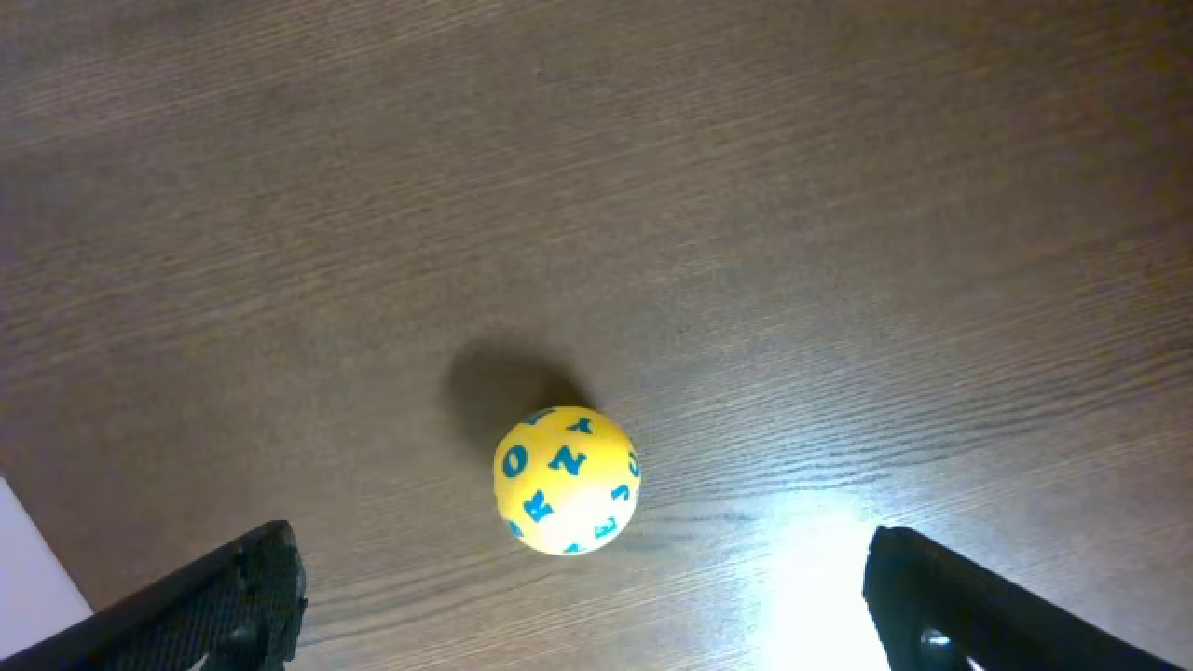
From the image, the width of the yellow ball is estimated at 62 mm.
The estimated depth of the yellow ball from the camera is 248 mm.
